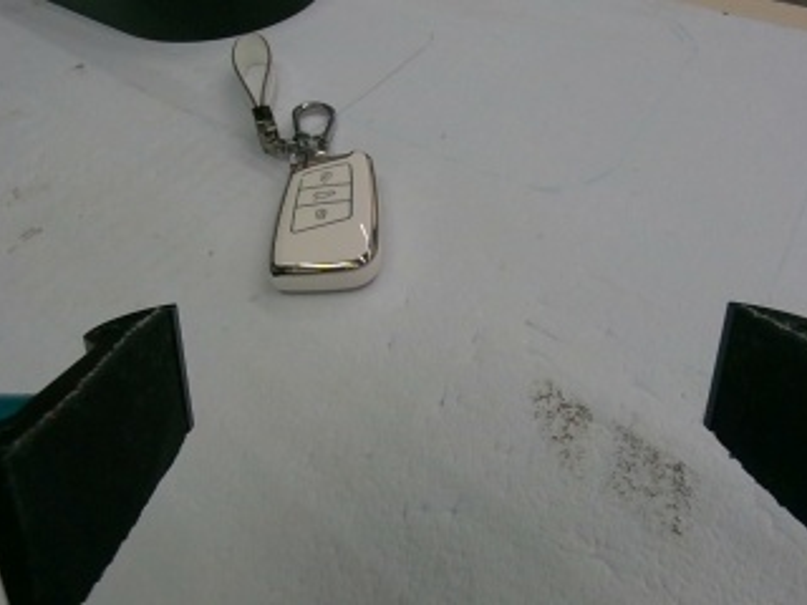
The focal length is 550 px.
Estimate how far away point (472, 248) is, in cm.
21.2
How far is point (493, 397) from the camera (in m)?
0.173
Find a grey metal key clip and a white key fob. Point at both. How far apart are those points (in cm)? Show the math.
Grey metal key clip: pixel (303, 147), depth: about 24.5 cm
White key fob: pixel (326, 255), depth: about 19.2 cm
Offset in the image plane: about 5.5 cm
Depth offset = 24.5 - 19.2 = 5.3 cm
Straight-line distance = sqrt(offset in the image plane^2 + depth offset^2) = sqrt(5.5^2 + 5.3^2) = 7.6 cm
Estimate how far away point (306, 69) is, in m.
0.303
